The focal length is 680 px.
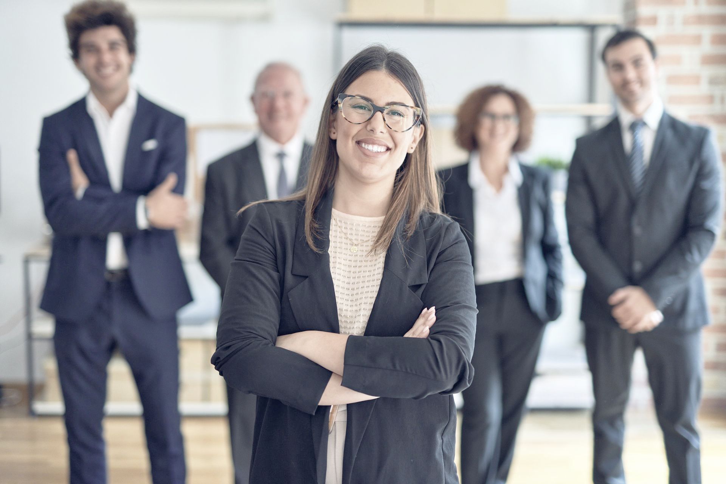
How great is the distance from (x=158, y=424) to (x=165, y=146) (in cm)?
103

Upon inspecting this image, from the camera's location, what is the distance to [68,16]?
247cm

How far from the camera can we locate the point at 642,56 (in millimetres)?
2541

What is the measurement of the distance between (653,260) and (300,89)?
1518 millimetres

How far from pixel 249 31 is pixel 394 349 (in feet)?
11.0

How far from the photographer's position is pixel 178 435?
251cm

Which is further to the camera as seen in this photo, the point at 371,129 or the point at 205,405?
the point at 205,405

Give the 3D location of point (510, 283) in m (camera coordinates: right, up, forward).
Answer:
(0.58, -0.16, 2.65)

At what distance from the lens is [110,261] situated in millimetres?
2463

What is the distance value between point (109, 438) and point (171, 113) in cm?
193

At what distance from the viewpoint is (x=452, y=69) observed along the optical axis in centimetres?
436

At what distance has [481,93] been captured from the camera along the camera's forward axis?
9.30 ft

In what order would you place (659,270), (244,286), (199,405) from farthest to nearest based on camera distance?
(199,405)
(659,270)
(244,286)

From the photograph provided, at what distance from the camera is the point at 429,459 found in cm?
146

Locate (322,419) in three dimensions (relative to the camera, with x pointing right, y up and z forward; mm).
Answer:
(-87, -380, 1446)

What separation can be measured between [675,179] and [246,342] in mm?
1773

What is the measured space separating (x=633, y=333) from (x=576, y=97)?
2292 mm

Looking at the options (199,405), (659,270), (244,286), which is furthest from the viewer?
(199,405)

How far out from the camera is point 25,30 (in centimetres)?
417

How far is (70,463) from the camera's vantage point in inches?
96.3

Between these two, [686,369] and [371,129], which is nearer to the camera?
[371,129]

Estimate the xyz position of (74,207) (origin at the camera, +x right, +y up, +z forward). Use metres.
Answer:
(-1.01, 0.12, 2.36)

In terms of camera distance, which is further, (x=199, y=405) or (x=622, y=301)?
(x=199, y=405)
